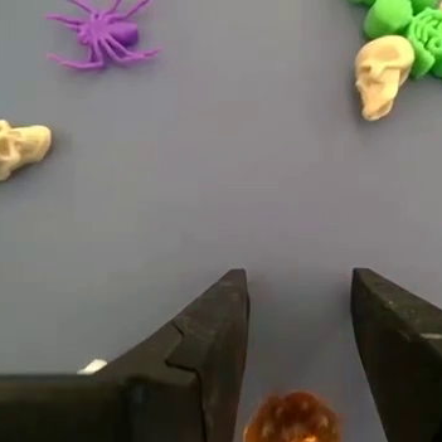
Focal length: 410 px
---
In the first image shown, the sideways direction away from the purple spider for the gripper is right.
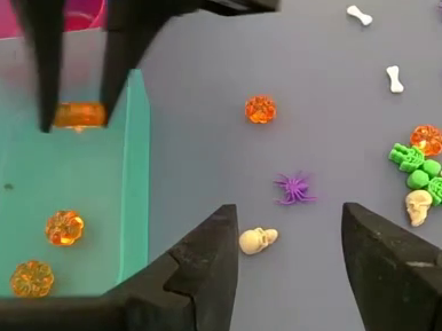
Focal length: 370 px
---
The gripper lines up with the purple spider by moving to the right.
